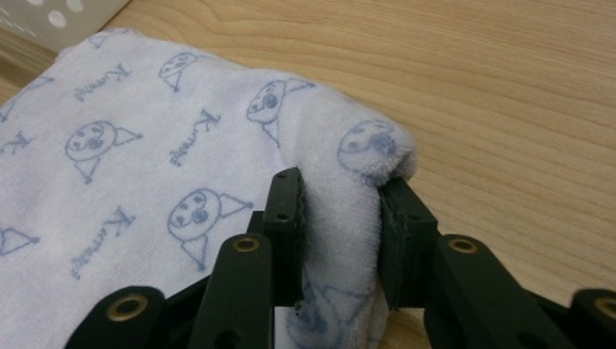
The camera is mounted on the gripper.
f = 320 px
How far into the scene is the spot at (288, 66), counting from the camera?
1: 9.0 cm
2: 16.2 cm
2
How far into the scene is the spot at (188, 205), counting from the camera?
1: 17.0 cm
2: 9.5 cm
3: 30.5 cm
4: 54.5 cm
2
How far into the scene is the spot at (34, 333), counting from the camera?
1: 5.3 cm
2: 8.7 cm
2
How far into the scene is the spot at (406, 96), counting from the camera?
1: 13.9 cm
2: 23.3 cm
1
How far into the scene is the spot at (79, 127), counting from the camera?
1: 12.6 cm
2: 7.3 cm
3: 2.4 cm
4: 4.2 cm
1
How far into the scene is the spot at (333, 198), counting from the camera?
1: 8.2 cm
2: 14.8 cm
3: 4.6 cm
1
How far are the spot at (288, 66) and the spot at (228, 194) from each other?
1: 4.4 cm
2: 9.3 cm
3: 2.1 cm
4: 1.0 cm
2
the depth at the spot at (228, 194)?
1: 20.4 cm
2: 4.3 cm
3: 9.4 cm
3
